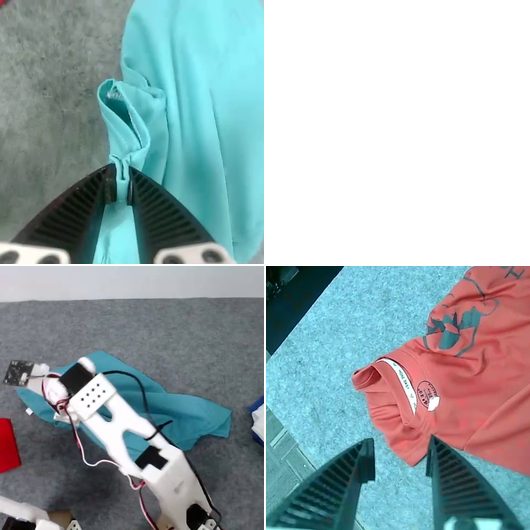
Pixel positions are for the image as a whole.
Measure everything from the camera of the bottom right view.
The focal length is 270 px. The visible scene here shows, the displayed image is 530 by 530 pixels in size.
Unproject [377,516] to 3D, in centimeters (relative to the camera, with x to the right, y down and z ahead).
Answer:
(-2.4, 13.9, 32.0)

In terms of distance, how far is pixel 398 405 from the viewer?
31.6 centimetres

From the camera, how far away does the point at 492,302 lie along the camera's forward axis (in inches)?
11.86

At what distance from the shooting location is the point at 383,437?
1.111 ft

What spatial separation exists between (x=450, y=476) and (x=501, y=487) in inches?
8.42

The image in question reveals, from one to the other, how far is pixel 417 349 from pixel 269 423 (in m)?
1.105

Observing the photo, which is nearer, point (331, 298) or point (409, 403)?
point (409, 403)

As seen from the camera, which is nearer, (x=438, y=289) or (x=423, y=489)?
(x=423, y=489)

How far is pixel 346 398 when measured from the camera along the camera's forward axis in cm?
36.5

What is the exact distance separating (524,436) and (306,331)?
32.6cm

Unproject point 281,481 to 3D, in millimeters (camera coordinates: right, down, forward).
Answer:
(-498, 358, 1154)

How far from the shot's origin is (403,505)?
1.033ft

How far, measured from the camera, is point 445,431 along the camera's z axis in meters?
0.301

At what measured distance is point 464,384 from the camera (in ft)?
1.000

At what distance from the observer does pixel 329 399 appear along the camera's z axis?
0.373m

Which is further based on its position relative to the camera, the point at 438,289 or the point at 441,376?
the point at 438,289

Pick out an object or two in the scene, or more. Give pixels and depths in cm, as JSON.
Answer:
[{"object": "red shirt", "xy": [499, 375], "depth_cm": 30.0}]

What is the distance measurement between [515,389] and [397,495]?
0.580ft
